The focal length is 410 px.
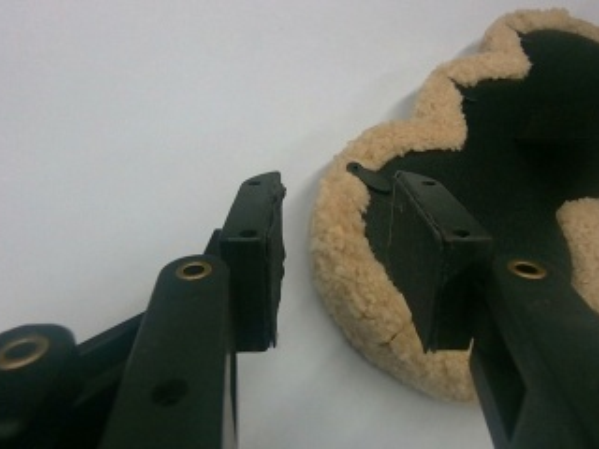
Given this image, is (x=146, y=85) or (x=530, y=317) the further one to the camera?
(x=146, y=85)

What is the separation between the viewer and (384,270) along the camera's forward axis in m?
0.154

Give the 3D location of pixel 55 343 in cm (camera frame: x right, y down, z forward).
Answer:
(-3.6, 1.8, 6.1)

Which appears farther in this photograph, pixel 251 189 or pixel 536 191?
pixel 536 191

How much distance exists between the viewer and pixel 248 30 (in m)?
0.270

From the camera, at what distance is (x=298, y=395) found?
0.498 feet

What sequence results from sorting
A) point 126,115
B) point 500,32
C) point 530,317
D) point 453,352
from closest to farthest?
point 530,317
point 453,352
point 126,115
point 500,32

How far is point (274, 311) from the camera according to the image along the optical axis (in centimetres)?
8.8

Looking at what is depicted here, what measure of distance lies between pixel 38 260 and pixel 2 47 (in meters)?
0.143

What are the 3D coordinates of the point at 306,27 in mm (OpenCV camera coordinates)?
(5, -137, 282)

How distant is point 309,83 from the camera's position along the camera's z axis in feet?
0.818

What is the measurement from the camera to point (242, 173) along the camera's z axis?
205 millimetres

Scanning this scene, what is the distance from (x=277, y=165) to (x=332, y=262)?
0.075 m

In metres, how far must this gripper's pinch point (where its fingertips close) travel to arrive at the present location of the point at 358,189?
0.068

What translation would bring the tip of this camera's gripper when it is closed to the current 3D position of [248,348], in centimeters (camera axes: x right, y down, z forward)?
(-1.9, 3.1, -2.1)

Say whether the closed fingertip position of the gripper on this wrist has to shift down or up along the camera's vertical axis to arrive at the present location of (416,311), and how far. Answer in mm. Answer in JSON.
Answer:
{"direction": "down", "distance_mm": 24}

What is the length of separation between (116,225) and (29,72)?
0.114m

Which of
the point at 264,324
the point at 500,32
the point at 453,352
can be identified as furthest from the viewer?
the point at 500,32

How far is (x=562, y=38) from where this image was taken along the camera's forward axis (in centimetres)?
26.8

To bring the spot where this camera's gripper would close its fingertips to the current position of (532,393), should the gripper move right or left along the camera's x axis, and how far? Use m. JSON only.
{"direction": "right", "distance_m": 0.025}

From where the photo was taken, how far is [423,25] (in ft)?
1.007

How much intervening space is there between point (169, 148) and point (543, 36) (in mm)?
253

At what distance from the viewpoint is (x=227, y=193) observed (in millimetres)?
197

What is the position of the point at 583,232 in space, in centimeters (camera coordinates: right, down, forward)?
(12.4, 0.4, 17.2)

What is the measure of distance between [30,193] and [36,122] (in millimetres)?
44

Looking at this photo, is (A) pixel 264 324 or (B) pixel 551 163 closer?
(A) pixel 264 324

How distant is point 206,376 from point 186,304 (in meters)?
0.017
